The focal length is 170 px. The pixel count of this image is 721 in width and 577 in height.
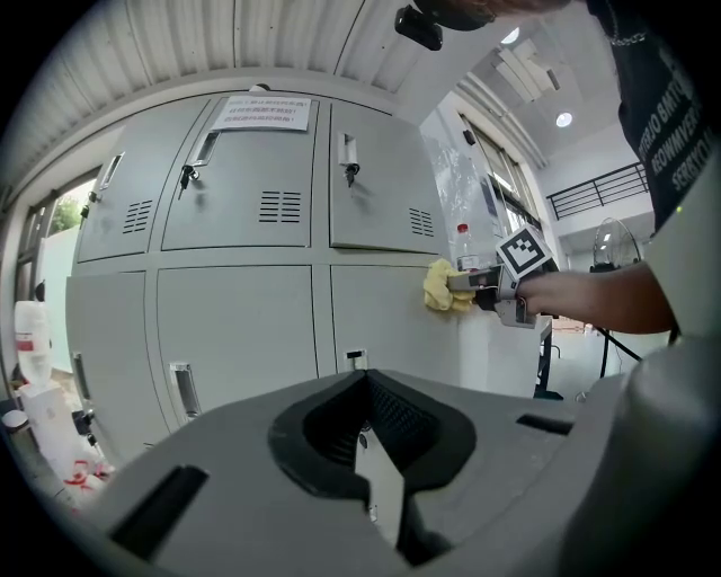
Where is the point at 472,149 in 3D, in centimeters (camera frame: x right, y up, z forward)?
(131.6, 162.5, 146.4)

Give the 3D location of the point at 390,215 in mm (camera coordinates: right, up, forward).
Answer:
(59, 143, 326)

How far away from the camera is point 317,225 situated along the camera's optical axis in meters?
0.278

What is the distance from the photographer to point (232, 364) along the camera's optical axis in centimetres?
20.9

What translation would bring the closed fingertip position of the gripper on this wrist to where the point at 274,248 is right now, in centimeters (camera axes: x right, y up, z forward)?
(-14.6, 11.4, 14.0)

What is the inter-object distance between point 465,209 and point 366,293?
1.878 ft

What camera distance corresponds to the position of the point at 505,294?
8.82 inches

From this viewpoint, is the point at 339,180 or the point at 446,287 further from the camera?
the point at 446,287

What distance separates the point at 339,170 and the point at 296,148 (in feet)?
0.342

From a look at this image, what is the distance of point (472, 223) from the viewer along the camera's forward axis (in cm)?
57.0

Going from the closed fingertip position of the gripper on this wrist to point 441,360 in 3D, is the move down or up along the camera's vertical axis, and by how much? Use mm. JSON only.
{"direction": "down", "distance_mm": 113}

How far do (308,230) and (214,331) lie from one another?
0.220m

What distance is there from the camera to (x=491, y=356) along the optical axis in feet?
1.078

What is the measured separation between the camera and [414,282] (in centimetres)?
33.8

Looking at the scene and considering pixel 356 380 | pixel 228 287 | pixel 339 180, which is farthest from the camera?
pixel 339 180

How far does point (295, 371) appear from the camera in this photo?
243mm

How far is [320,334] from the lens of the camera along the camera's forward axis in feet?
0.863

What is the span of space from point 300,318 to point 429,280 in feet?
0.851

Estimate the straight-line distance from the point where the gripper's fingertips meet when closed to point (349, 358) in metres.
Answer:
0.182

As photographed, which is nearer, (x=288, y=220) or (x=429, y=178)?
(x=288, y=220)

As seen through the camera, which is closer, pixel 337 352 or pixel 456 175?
pixel 337 352

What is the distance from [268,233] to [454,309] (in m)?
0.417

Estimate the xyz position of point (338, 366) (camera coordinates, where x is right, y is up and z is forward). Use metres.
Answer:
(-0.038, -0.134, 0.268)

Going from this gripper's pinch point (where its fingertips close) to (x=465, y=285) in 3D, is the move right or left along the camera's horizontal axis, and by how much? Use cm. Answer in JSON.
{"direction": "right", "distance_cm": 18.9}

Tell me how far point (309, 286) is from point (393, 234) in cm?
18.9

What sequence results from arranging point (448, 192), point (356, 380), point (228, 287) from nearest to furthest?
point (356, 380)
point (228, 287)
point (448, 192)

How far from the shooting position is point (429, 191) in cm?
38.8
